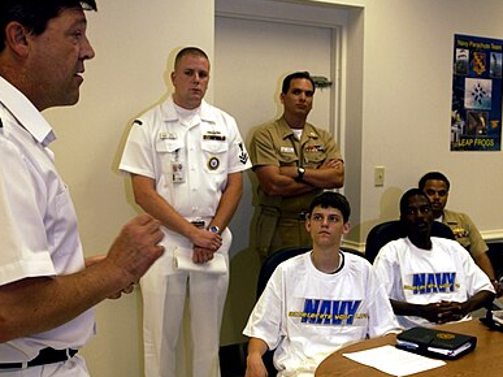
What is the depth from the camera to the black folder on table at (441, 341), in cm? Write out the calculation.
Edges: (396, 335), (474, 349)
Actual span across the line of sight ≈ 26.1 cm
Span in the image = √((474 - 396)² + (349 - 335)²) = 79 px
Focal length ≈ 720 px
Distance = focal length × actual span / span in the image = 720 × 26.1 / 79 = 237.9 cm
